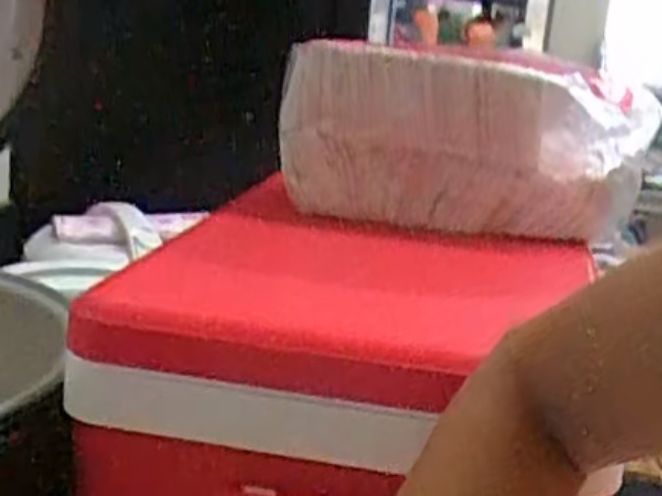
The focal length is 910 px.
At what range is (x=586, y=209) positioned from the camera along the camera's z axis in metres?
0.707

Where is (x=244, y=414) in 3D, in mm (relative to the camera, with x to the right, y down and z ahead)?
(-46, 89, 488)

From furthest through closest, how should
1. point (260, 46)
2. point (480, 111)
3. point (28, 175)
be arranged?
1. point (28, 175)
2. point (260, 46)
3. point (480, 111)

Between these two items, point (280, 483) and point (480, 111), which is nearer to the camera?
point (280, 483)

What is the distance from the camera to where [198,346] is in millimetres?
483

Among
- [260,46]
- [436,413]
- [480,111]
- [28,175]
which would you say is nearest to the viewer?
[436,413]

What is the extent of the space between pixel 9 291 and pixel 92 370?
0.239 metres

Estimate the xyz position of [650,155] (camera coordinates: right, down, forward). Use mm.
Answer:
(265, -76, 745)

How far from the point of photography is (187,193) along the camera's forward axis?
126.6 centimetres

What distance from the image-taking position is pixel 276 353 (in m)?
0.479

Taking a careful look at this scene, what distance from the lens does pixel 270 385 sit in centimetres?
48.0

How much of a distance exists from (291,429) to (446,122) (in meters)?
0.346

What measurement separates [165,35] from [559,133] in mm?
351

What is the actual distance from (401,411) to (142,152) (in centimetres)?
70.7

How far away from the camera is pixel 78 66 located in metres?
0.842

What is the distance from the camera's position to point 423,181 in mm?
720

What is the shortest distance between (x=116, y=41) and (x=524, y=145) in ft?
1.150

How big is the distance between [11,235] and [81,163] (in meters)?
0.213

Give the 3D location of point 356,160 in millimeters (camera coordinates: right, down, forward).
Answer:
(21, -72, 746)

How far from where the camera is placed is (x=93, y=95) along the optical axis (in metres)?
0.919

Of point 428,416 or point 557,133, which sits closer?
point 428,416

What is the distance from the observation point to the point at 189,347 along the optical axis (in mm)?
483

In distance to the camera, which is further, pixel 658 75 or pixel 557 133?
pixel 658 75
